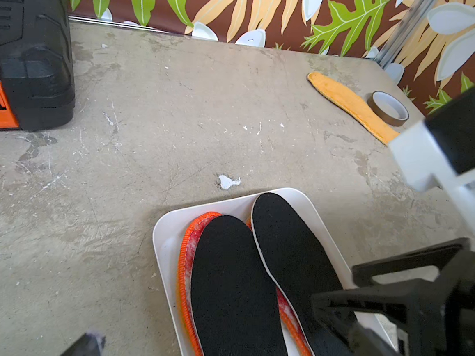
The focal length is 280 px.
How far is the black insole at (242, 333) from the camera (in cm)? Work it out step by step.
Physical size ≈ 6.9 cm
Edge pixels: (200, 344), (280, 325)
Size in pixels = √((280 − 200)² + (344 − 325)²) = 82 px
Distance from the camera = focal length × physical size / size in pixels = 280 × 6.9 / 82 = 23.6 cm
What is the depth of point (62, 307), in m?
0.23
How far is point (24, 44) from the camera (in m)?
0.26
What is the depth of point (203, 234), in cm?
26.7
